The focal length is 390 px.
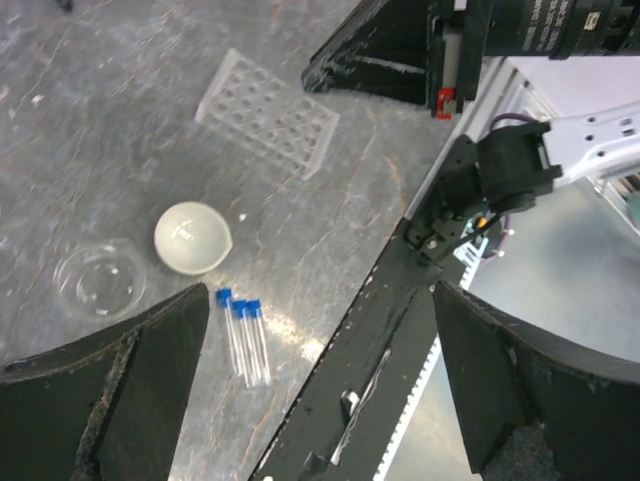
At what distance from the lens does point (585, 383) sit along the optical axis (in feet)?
0.204

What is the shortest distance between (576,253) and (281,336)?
512 millimetres

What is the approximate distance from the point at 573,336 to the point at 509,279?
0.151 m

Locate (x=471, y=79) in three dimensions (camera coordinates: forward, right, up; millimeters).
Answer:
(187, 73, 77)

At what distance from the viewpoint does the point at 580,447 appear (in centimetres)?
6.4

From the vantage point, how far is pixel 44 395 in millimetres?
63

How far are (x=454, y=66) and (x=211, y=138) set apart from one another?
27.9 centimetres

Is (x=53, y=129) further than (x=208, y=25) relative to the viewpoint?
No

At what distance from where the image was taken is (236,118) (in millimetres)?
418

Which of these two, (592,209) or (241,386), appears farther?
(592,209)

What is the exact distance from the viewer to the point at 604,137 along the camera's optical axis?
0.360 m

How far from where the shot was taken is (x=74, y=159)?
0.345m

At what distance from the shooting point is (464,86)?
19.2 cm

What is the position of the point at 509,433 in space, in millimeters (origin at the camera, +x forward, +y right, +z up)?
(88, 43, -44)

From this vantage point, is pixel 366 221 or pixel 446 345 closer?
pixel 446 345

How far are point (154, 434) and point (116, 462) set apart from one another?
0.060ft

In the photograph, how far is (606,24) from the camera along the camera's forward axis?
165mm

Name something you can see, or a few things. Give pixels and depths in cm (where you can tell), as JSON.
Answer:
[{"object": "loose tubes", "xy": [244, 336], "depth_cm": 37.4}, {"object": "clear dish", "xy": [100, 282]}, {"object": "white dish", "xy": [191, 237], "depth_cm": 36.0}]
